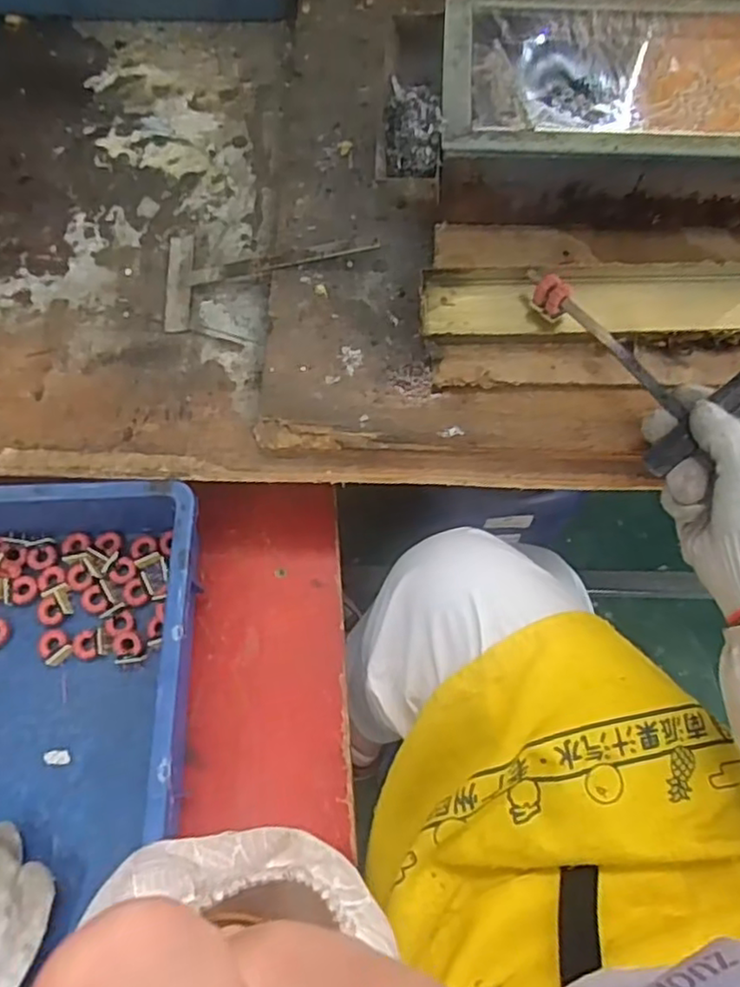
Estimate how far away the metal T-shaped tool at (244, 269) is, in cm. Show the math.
Edge pixels: (165, 332), (377, 241)
Physical span parallel to the image plane ≈ 18.5 cm
Apparent span = √((377 - 165)² + (332 - 241)²) = 231 px
Focal length ≈ 660 px
Distance = focal length × physical span / apparent span = 660 × 18.5 / 231 = 52.9 cm
